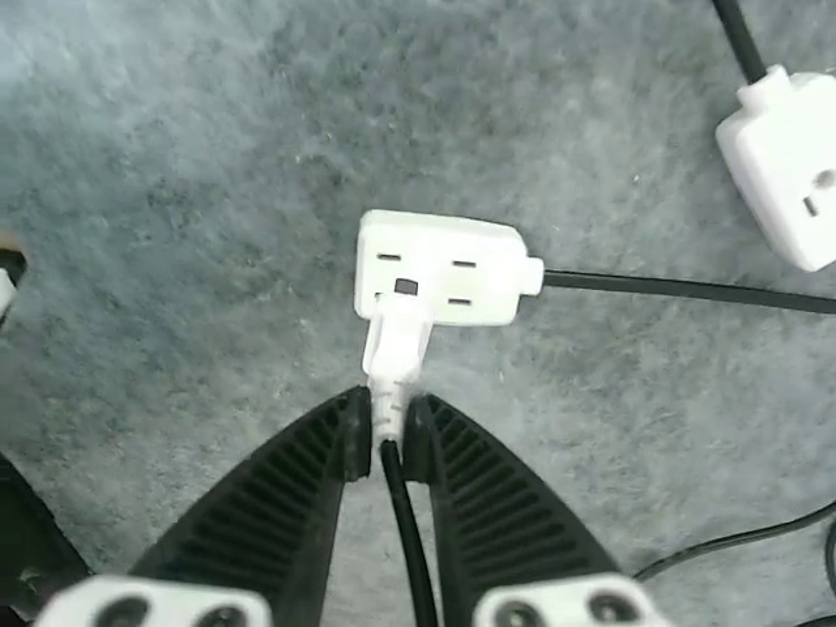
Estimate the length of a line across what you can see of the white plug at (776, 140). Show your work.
True size ≈ 5.5 cm
Opposite edges: (776, 65), (776, 250)
Size in the image = 250 - 65 = 185 px
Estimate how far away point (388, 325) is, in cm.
14.3
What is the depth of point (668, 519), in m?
0.238
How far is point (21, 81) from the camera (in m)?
0.167
